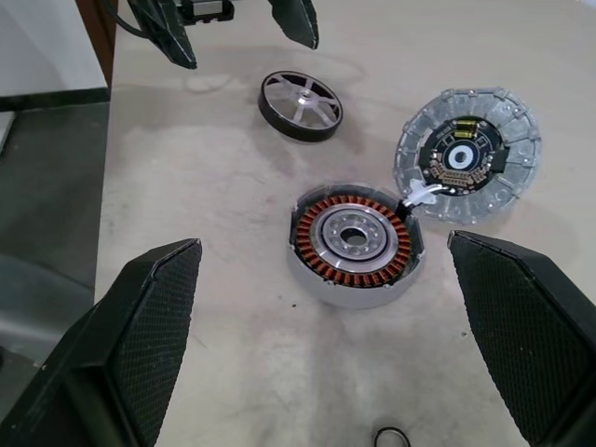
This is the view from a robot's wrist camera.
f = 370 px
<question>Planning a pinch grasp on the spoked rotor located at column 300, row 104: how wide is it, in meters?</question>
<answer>roughly 0.081 meters</answer>
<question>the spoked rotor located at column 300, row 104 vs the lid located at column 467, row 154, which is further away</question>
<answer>The spoked rotor, by depth.</answer>
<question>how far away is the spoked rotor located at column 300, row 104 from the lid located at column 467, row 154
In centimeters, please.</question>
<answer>I'd say 16.3 centimeters.</answer>
